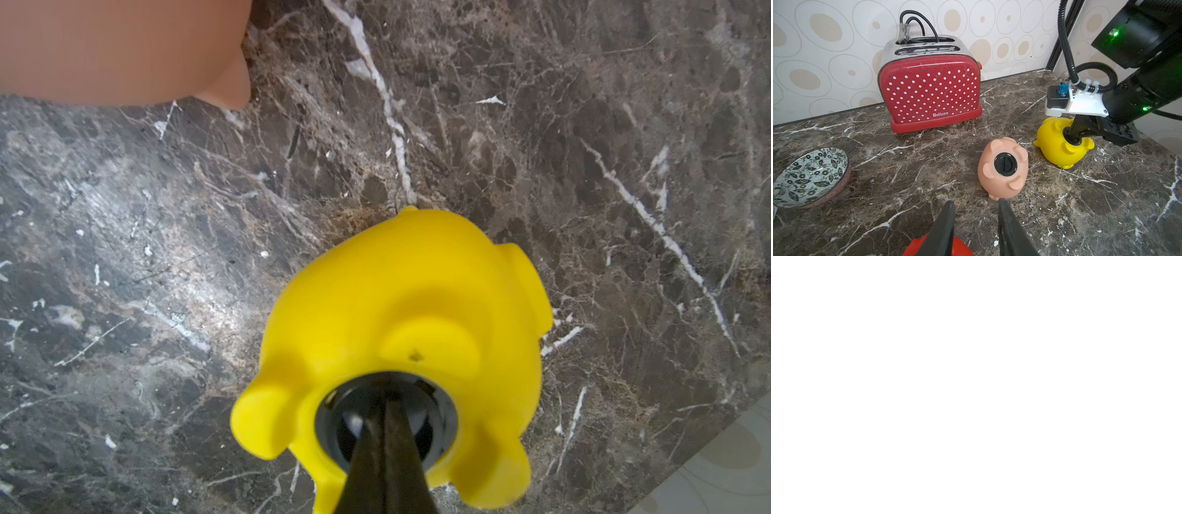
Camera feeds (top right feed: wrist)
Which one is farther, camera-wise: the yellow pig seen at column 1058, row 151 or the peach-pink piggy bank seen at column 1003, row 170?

The yellow pig

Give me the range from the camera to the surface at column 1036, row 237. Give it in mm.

282 mm

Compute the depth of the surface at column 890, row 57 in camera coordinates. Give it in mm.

314 mm

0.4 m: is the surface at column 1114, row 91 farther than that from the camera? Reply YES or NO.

NO

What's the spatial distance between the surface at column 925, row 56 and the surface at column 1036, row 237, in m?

0.423 m

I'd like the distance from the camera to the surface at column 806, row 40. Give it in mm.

363 mm

